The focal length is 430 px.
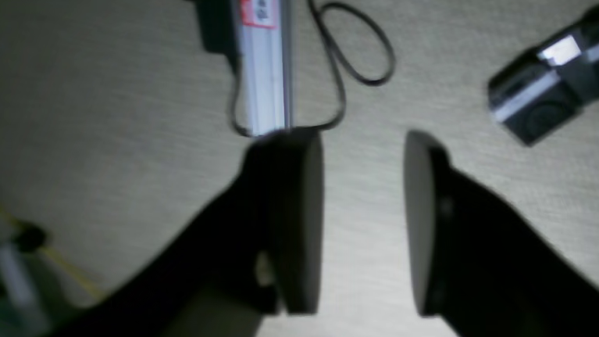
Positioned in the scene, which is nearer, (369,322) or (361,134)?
(361,134)

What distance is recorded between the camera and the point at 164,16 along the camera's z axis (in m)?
0.77

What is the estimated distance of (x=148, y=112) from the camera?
894 mm

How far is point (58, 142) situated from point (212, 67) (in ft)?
1.43

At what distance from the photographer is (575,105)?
0.60 m

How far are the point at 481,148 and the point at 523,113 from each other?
4.23 inches

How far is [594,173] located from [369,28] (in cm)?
45.7

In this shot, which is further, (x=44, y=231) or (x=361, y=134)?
(x=44, y=231)

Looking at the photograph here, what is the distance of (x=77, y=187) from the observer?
1058mm

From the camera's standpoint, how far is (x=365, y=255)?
3.093ft

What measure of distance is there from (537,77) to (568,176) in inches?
8.24

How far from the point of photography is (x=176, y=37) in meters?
0.79

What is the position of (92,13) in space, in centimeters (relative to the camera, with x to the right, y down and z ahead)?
(-35.1, -26.6, 81.7)

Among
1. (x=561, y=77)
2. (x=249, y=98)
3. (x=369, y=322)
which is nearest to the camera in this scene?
(x=561, y=77)

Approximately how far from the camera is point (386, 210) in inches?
33.80

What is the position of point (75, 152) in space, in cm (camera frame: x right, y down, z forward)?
(-47.5, -3.2, 100.4)

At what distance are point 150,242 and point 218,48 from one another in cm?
56.3

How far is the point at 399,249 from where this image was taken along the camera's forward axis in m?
0.91

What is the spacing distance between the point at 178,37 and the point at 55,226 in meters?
0.65

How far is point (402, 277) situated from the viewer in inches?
37.18

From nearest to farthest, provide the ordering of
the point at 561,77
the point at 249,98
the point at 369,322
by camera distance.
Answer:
1. the point at 561,77
2. the point at 249,98
3. the point at 369,322

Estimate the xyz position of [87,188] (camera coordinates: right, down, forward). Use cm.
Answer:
(-47.5, 4.8, 105.2)
